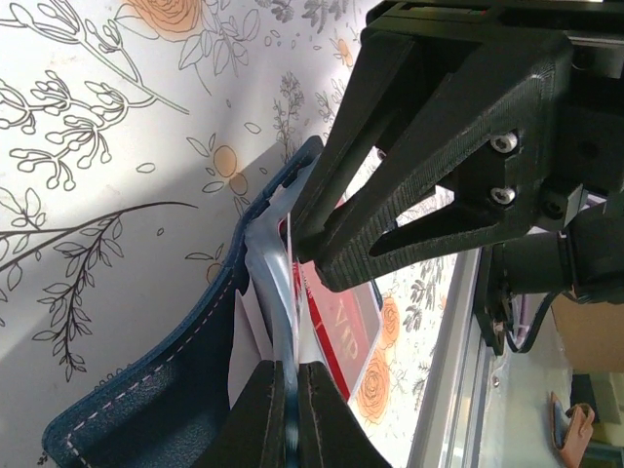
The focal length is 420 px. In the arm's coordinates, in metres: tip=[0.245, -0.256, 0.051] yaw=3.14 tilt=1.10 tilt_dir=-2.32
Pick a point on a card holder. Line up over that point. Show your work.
Card holder: pixel (162, 400)
Where the gripper would land: (184, 379)
Gap right in the picture: about -0.006 m
Gap up in the picture: about -0.005 m
Picture right, in the arm's axes = (cos(yaw), sin(yaw)) = (cos(3.14), sin(3.14)) = (-1.000, 0.002)
Picture up, in the arm's axes = (-sin(yaw), cos(yaw)) = (-0.002, -1.000)
Move = gap right * picture right + gap up * picture up = -0.006 * (-1.000, 0.002) + (-0.005) * (-0.002, -1.000) = (0.006, 0.005) m
Goal = tip + move = (0.245, -0.256) + (0.006, 0.005) = (0.251, -0.251) m
Distance to move = sqrt(0.006^2 + 0.005^2) = 0.008 m
Lined up to begin with (within 0.02 m)? 0.008 < 0.02, so yes
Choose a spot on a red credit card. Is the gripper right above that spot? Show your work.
Red credit card: pixel (349, 322)
Where the gripper would land: (184, 379)
Gap right in the picture: about 0.081 m
Gap up in the picture: about 0.019 m
Picture right, in the arm's axes = (cos(yaw), sin(yaw)) = (cos(3.14), sin(3.14)) = (-1.000, 0.002)
Picture up, in the arm's axes = (-sin(yaw), cos(yaw)) = (-0.002, -1.000)
Move = gap right * picture right + gap up * picture up = 0.081 * (-1.000, 0.002) + 0.019 * (-0.002, -1.000) = (-0.081, -0.019) m
Goal = tip + move = (0.245, -0.256) + (-0.081, -0.019) = (0.164, -0.275) m
Distance to move = sqrt((-0.081)^2 + (-0.019)^2) = 0.083 m
Lined up (within 0.02 m)? 0.083 >= 0.02, so no
